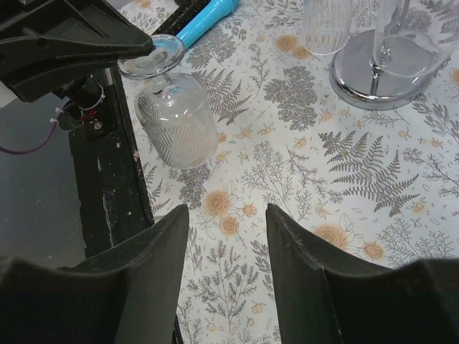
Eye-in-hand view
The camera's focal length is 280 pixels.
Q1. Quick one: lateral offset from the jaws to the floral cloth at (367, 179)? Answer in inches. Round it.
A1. 8 inches right.

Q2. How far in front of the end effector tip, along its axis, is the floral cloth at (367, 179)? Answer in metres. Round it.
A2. About 0.17 metres.

